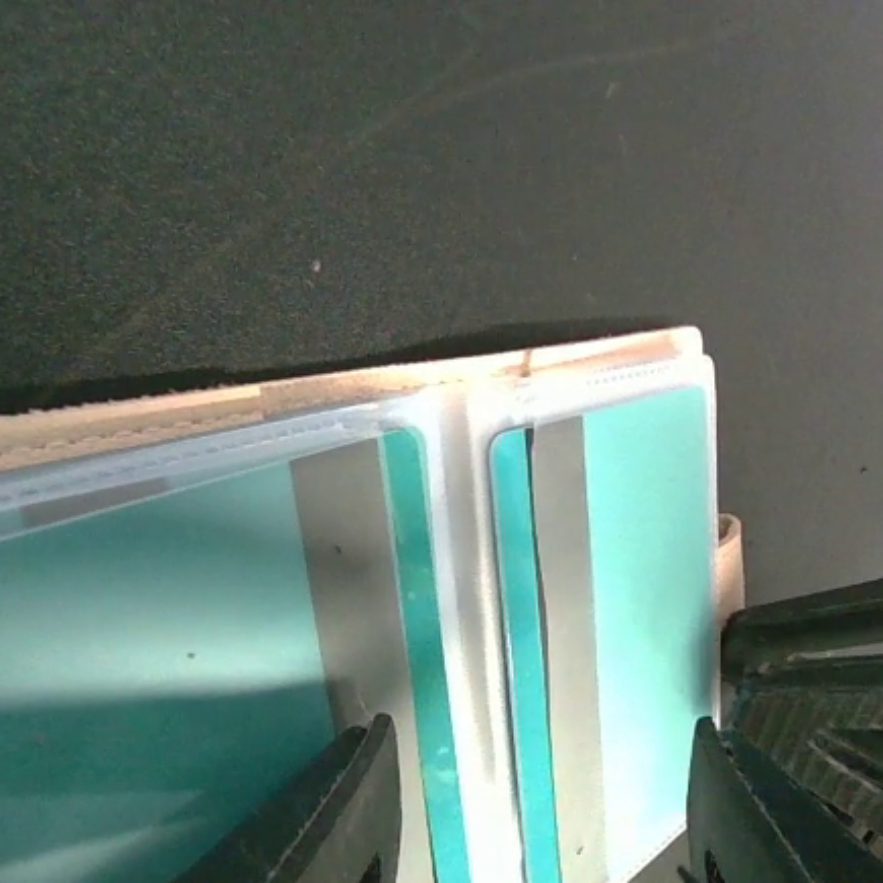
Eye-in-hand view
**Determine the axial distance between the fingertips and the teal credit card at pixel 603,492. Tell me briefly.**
About 4.4 cm, forward only.

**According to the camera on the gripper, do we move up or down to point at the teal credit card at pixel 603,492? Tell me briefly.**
I'd say up.

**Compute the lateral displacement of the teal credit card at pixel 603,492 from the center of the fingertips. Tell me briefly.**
About 0.9 cm right.

